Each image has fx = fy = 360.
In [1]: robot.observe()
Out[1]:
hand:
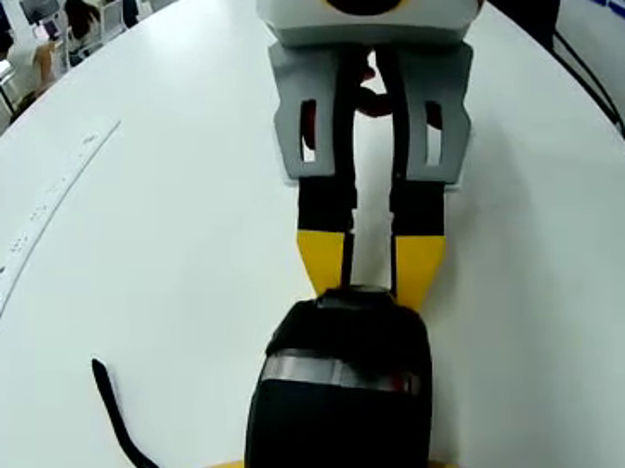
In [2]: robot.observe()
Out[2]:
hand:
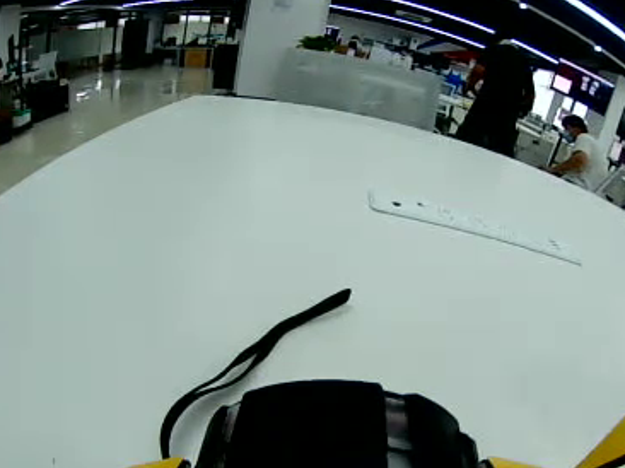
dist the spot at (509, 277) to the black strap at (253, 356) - 11 inches.
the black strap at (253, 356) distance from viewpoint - 8 inches.
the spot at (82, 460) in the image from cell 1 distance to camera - 6 inches.
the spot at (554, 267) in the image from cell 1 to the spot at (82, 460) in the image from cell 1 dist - 12 inches.
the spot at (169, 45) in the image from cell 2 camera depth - 223 inches.
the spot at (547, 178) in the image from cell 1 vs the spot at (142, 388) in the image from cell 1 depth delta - 2 inches.
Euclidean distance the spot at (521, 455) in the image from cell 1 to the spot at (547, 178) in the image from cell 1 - 8 inches.
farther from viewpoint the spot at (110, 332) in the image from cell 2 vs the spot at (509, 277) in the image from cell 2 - The spot at (509, 277) in the image from cell 2.
